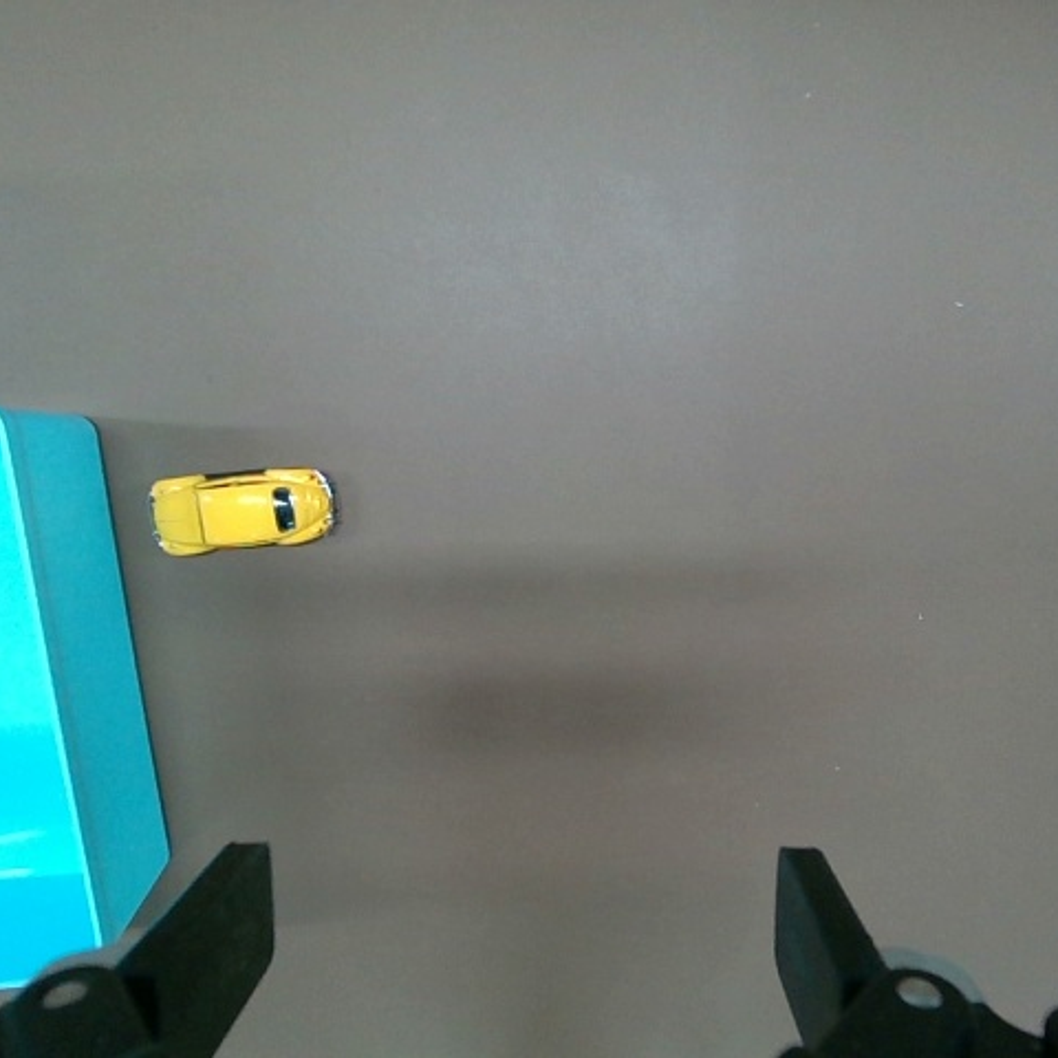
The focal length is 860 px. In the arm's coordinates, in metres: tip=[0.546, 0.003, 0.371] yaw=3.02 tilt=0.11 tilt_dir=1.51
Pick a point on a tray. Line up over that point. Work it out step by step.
Tray: at (78, 662)
Where the gripper would land: (561, 520)
Offset right in the image ≈ -0.264 m
Offset up in the image ≈ -0.058 m
Image right, in the arm's axes = (cos(yaw), sin(yaw)) = (cos(3.02), sin(3.02)) = (-0.993, 0.121)
Image up, in the arm's axes = (-sin(yaw), cos(yaw)) = (-0.121, -0.993)
Move = offset right × image right + offset up × image up = -0.264 × (-0.993, 0.121) + (-0.058) × (-0.121, -0.993) = (0.269, 0.026) m
Goal = tip + move = (0.546, 0.003) + (0.269, 0.026) = (0.815, 0.029) m
Length of the move = √(0.269² + 0.026²) = 0.270 m
Lined up before the move (within 0.02 m)? 0.270 ≥ 0.02, so no
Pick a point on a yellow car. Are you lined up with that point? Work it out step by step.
Yellow car: at (243, 508)
Where the gripper would land: (561, 520)
Offset right in the image ≈ -0.185 m
Offset up in the image ≈ 0.017 m
Image right, in the arm's axes = (cos(yaw), sin(yaw)) = (cos(3.02), sin(3.02)) = (-0.993, 0.121)
Image up, in the arm's axes = (-sin(yaw), cos(yaw)) = (-0.121, -0.993)
Move = offset right × image right + offset up × image up = -0.185 × (-0.993, 0.121) + 0.017 × (-0.121, -0.993) = (0.182, -0.039) m
Goal = tip + move = (0.546, 0.003) + (0.182, -0.039) = (0.728, -0.036) m
Length of the move = √(0.182² + (-0.039)²) = 0.186 m
Lined up (within 0.02 m)? 0.186 ≥ 0.02, so no
